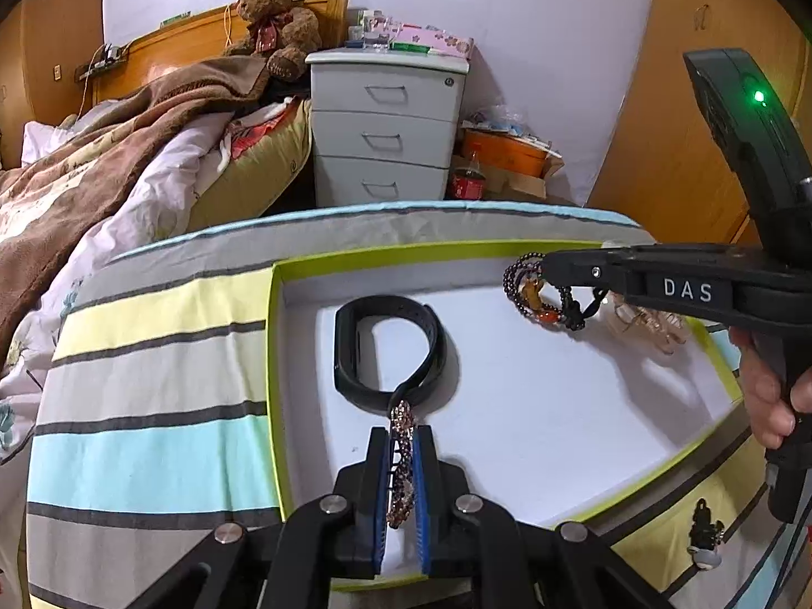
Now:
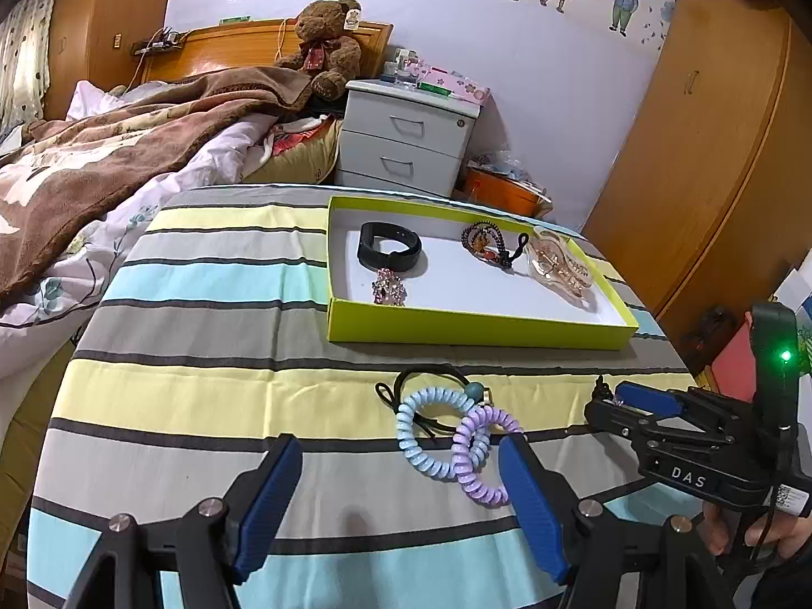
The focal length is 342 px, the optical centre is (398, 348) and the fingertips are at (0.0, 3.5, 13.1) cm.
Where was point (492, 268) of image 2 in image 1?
[555, 334]
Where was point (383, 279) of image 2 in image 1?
[399, 431]
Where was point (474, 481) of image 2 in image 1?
out of view
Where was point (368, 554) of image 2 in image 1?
out of view
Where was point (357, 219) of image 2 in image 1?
[330, 290]
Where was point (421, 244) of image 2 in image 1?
[443, 329]
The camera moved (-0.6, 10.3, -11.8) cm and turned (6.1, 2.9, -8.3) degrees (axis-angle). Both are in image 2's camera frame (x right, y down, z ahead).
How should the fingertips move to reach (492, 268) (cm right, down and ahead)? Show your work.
In image 1: (555, 334)
Lens distortion: small
Corrected for the turn = (555, 334) rotated by (-6.1, -2.9, 8.3) degrees = (533, 391)
Disparity in y = 391 - 268 = 123 px
Pixels from centre = 391 - 348 = 43 px
Depth = (focal length * move down - pixels from centre * move ahead) / disparity = (342 * 10.3 - 43 * (-11.8)) / 123 = (3522.6 - (-507.4)) / 123 = 4030 / 123 = 32.8 cm
Right of the camera: about 9.5 cm
Down from the camera: about -8.1 cm
From the fingertips = (right, down, depth) - fingertips = (9.5, -8.1, 32.8) - (0.0, 3.5, 13.1) = (9.5, -11.6, 19.7) cm
Would the fingertips close on that exact spot? no
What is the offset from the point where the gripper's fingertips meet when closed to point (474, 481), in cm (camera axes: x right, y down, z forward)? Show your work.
In image 1: out of view, so can't triangulate
Depth by eye: about 16.3 cm
Right of the camera: about 3.9 cm
Down from the camera: about 6.8 cm
From the fingertips = (right, down, depth) - fingertips = (3.9, 6.8, 16.3) - (0.0, 3.5, 13.1) = (3.9, 3.3, 3.2) cm
Would the fingertips close on that exact spot? no
